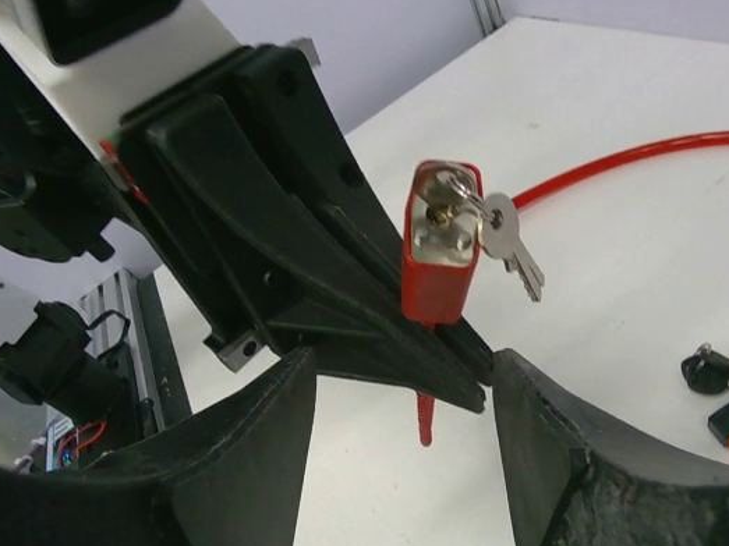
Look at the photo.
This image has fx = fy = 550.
With respect to the fingers, the key at pixel (x=499, y=233) is located on the right.
To be level with the key at pixel (x=499, y=233), the gripper must still advance 1.4 centimeters.
